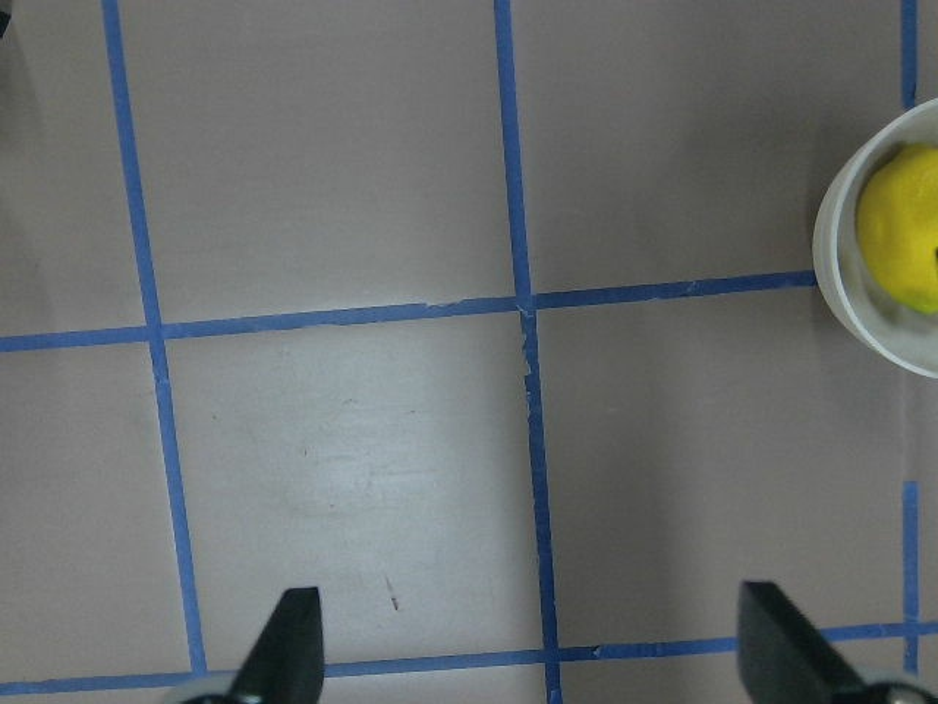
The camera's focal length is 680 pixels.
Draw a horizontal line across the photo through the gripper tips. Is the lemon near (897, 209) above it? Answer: Yes.
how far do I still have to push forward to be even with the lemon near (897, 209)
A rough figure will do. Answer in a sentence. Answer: In the gripper's forward direction, the gap from the tips to the lemon near (897, 209) measures 24 cm.
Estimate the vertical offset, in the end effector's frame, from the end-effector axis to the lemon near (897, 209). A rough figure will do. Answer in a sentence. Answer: The up/down move of the end effector in its own frame that lines it up with the lemon near (897, 209) is 11 cm up.
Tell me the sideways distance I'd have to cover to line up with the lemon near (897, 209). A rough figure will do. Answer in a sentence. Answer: Measured left/right from the fingertips, the lemon near (897, 209) sits 22 cm right.
